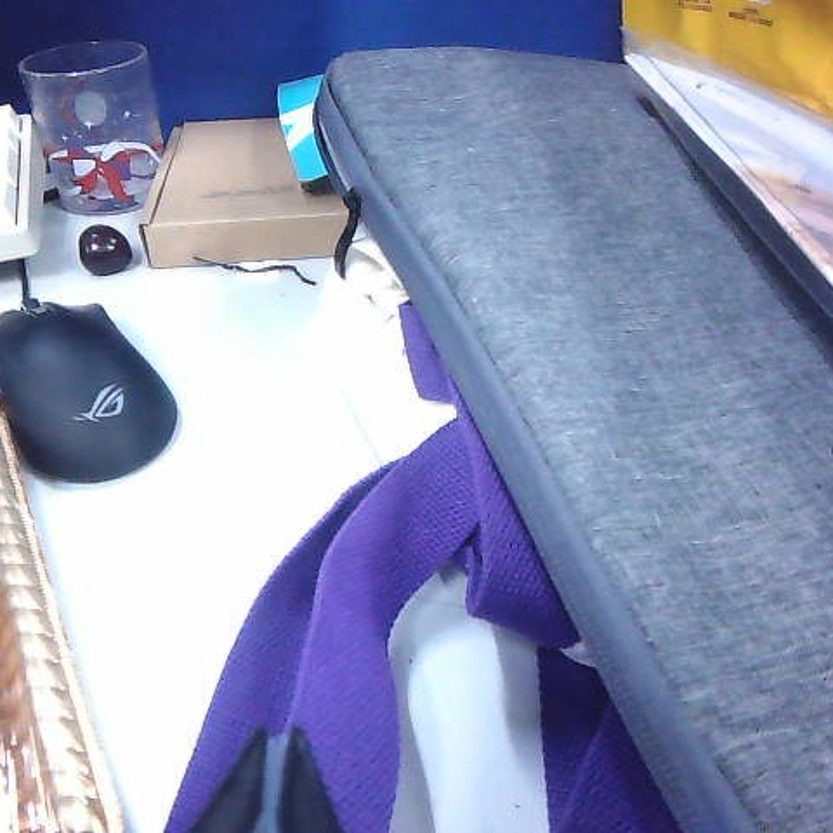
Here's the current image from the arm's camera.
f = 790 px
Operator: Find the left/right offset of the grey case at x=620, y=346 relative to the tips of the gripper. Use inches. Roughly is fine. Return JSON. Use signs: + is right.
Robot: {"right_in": 3}
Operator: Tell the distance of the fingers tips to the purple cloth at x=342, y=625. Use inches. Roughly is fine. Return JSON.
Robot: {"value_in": 4}
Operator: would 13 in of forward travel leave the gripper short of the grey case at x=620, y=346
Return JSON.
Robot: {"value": false}
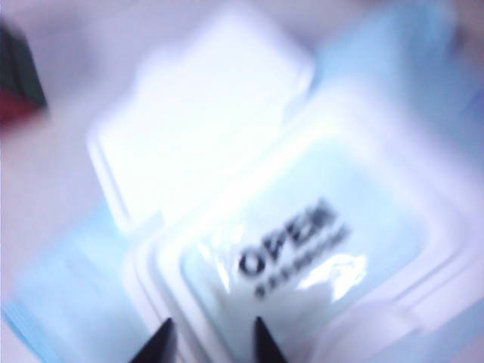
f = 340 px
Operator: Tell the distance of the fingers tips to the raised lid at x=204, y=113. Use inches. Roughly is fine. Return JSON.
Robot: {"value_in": 3}
